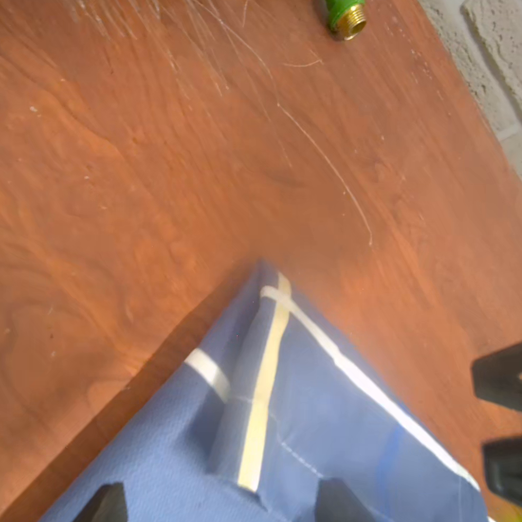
Weighing the cloth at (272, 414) against the green hose nozzle, the one closer to the hand is the cloth.
